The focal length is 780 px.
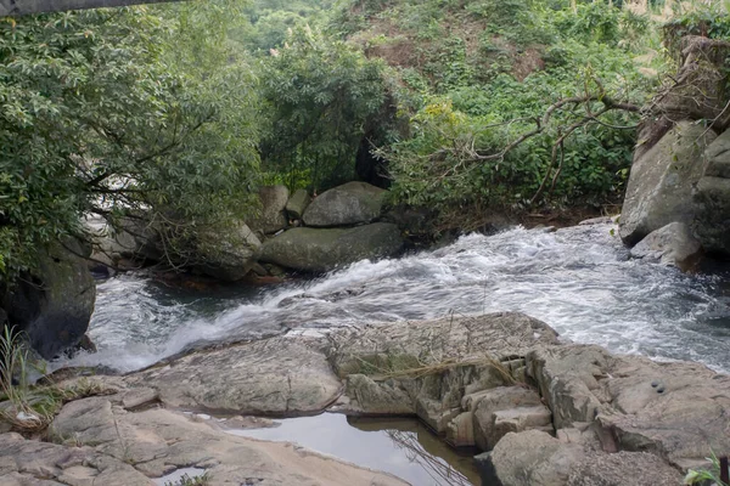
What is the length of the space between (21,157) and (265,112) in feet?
24.5

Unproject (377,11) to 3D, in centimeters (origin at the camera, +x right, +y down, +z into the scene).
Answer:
(32, -577, 1934)

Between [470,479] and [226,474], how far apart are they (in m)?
1.56

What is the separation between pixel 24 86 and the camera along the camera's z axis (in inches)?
258

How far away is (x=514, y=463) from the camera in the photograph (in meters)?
4.49

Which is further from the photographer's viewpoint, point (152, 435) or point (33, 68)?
point (33, 68)

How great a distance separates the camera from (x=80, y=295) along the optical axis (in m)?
8.72

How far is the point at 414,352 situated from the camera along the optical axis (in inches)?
253

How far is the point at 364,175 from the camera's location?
1491cm

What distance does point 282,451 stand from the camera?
5.29m

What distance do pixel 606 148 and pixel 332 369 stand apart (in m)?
8.62

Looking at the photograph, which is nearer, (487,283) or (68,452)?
(68,452)

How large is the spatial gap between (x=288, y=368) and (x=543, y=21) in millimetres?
14315

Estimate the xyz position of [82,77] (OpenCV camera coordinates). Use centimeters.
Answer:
(-242, -142, 666)

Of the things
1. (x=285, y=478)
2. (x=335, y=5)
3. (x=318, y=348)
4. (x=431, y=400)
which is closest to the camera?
(x=285, y=478)

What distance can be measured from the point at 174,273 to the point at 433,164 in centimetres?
463

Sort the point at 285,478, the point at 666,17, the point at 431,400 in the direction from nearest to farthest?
the point at 285,478, the point at 431,400, the point at 666,17

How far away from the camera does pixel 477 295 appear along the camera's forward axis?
31.1ft

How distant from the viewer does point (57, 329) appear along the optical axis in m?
8.50

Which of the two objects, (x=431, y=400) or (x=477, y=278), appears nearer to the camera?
(x=431, y=400)

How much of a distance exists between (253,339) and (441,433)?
3553 millimetres

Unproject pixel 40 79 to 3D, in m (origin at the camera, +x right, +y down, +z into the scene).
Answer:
(-2.77, -1.40, 6.64)

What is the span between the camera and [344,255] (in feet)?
42.8
